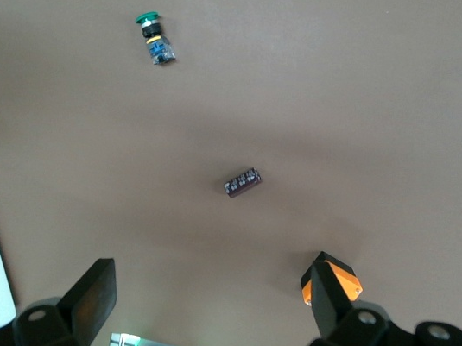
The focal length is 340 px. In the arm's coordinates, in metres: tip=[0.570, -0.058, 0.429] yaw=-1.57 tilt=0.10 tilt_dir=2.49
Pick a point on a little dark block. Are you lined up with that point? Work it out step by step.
Little dark block: pixel (249, 179)
Spot straight below the gripper: (244, 134)
Error right in the image ≈ 0.008 m
Error up in the image ≈ -0.075 m
Image right, in the arm's axes = (cos(yaw), sin(yaw)) = (cos(-1.57), sin(-1.57)) = (0.001, -1.000)
Image up, in the arm's axes = (-sin(yaw), cos(yaw)) = (1.000, 0.001)
Move = error right × image right + error up × image up = 0.008 × (0.001, -1.000) + (-0.075) × (1.000, 0.001) = (-0.075, -0.008) m
Target = tip + move = (0.570, -0.058) + (-0.075, -0.008) = (0.495, -0.066) m
Length of the move = √((-0.075)² + (-0.008)²) = 0.075 m
Lined up (within 0.02 m)? 0.075 ≥ 0.02, so no
